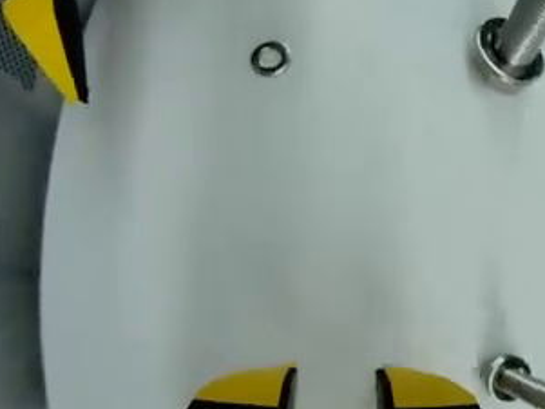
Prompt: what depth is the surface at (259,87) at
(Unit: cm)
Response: 17.1

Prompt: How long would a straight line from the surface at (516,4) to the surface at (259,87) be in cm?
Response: 11.8

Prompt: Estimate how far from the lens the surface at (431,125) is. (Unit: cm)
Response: 15.4

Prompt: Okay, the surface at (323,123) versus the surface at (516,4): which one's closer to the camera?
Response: surface at (516,4)

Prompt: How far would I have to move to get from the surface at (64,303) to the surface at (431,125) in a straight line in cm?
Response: 19.2

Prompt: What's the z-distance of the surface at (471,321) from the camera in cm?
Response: 13.5

